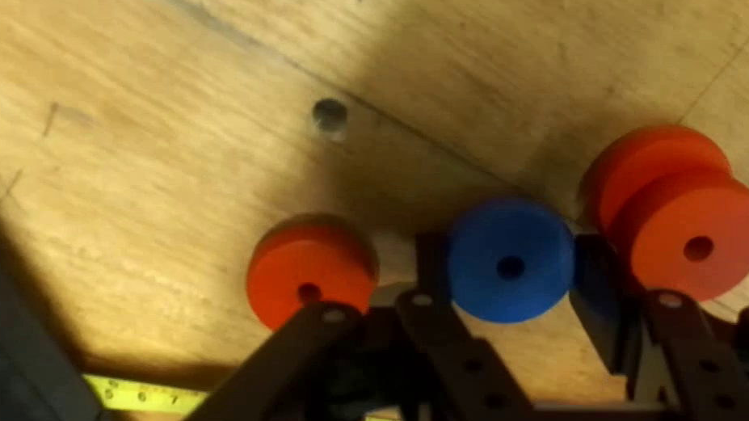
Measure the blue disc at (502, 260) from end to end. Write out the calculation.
Actual size ~ 3.3 cm
Edge pixels: (447, 260), (574, 260)
Size in the image = 574 - 447 = 127 px
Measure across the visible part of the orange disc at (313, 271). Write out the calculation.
Actual size ~ 3.5 cm
Edge pixels: (246, 285), (374, 259)
Size in the image = sqrt((374 - 246)**2 + (285 - 259)**2) = 131 px
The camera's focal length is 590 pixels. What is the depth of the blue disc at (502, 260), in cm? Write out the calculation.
Depth = focal length * actual size / size in the image = 590 * 3.3 / 127 = 15.3 cm
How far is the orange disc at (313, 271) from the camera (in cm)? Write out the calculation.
Depth = focal length * actual size / size in the image = 590 * 3.5 / 131 = 15.8 cm
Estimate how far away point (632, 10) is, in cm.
14.0
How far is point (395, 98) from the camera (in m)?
0.149
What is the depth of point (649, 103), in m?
0.150
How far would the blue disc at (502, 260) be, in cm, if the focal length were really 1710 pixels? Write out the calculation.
Depth = focal length * actual size / size in the image = 1710 * 3.3 / 127 = 44.4 cm
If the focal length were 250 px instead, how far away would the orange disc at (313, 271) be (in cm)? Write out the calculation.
Depth = focal length * actual size / size in the image = 250 * 3.5 / 131 = 6.7 cm
